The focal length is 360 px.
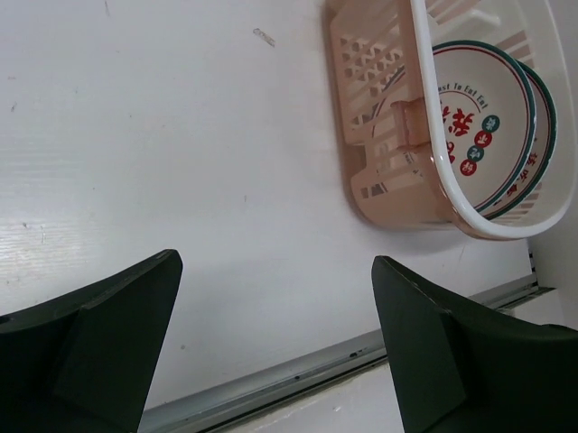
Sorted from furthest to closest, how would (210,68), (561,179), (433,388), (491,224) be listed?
(561,179), (210,68), (491,224), (433,388)

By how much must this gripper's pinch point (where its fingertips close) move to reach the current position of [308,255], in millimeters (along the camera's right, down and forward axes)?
(29, 26, 273)

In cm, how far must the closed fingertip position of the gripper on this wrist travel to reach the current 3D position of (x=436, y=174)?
22.5

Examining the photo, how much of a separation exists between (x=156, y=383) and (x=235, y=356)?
7.8 centimetres

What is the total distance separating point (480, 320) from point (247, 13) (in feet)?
1.466

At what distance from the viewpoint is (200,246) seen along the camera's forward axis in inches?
13.95

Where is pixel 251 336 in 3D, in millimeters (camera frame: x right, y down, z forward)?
(-39, 123, 371)

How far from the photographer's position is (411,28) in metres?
0.331

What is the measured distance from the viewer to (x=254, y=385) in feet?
1.204

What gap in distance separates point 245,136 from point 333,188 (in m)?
0.133

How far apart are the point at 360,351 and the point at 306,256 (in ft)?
0.477

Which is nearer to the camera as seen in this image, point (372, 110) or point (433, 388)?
point (433, 388)

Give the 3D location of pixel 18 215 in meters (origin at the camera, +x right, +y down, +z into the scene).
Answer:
(-0.216, -0.004, 0.280)

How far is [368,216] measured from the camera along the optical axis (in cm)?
45.2

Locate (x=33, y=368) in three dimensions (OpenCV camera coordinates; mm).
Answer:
(-48, 28, 66)

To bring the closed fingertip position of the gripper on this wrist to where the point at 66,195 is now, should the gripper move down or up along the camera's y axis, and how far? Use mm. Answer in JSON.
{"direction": "up", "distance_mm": 37}

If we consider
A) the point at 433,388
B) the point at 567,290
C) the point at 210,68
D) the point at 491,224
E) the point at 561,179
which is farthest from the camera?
the point at 567,290

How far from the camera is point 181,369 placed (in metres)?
0.329

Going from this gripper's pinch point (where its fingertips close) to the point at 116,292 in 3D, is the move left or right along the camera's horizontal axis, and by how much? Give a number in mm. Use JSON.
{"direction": "left", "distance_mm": 41}

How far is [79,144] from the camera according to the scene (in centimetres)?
30.9

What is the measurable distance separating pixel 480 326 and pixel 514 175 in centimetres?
31.8

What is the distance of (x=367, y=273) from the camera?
18.40 inches

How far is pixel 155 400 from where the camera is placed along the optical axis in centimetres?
31.4

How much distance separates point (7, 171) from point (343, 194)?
348mm

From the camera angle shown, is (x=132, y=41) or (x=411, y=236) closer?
(x=132, y=41)

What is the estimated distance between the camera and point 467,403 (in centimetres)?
7.1

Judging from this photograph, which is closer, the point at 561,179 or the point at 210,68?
the point at 210,68
